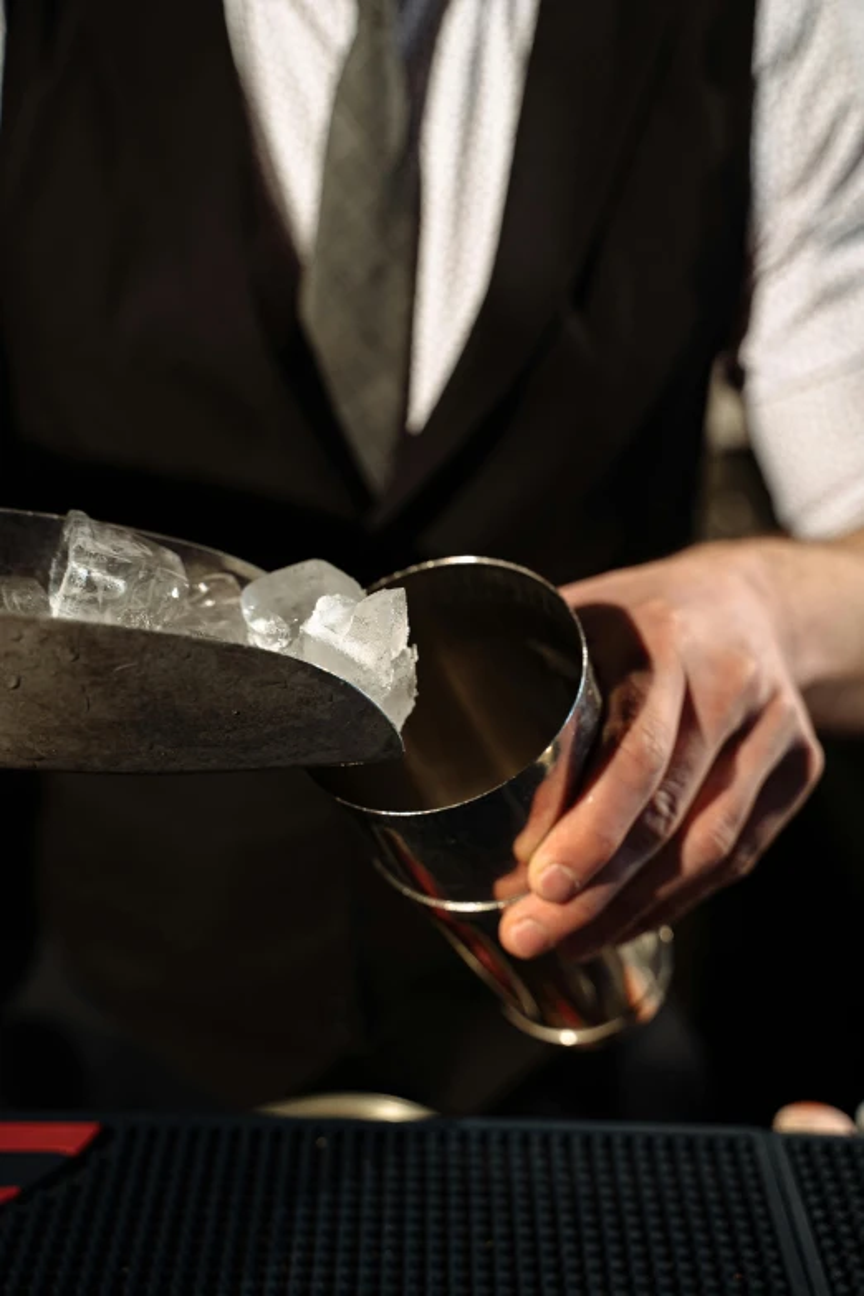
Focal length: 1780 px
camera to the ice cube at (366, 648) distance pls
Roughly is fine.
Answer: About 0.50 m
How far should the jaws open to grab the ice cube at (366, 648)? Roughly is fine.
Answer: About 0.03 m
